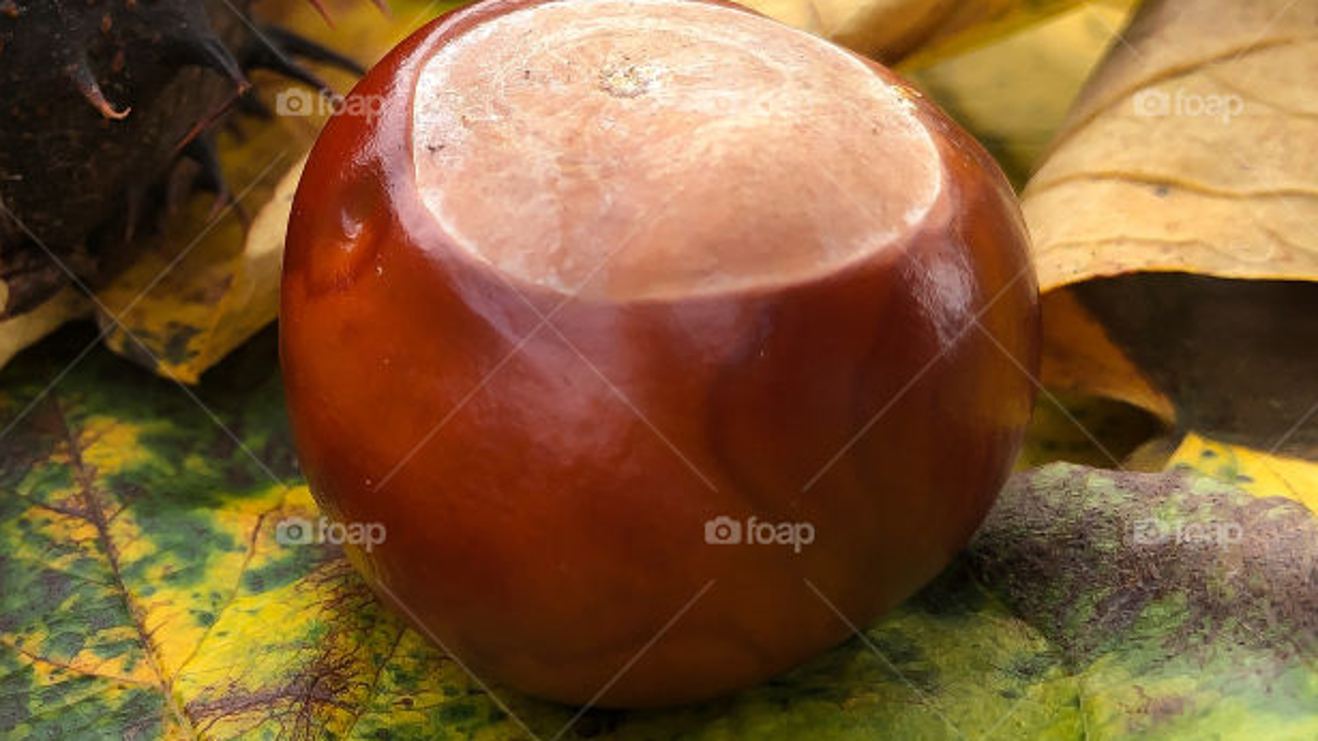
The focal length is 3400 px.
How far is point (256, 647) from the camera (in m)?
0.156
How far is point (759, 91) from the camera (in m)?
0.146
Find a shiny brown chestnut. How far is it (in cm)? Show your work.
Location: (650, 341)
Edges: (288, 270), (1027, 407)
Span in the image = √((1027 − 288)² + (407 − 270)²) = 752 px
True span ≈ 3.2 cm
Distance = focal length × true span ÷ span in the image = 3400 × 3.2 ÷ 752 = 14.5 cm
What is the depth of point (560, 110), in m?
0.146
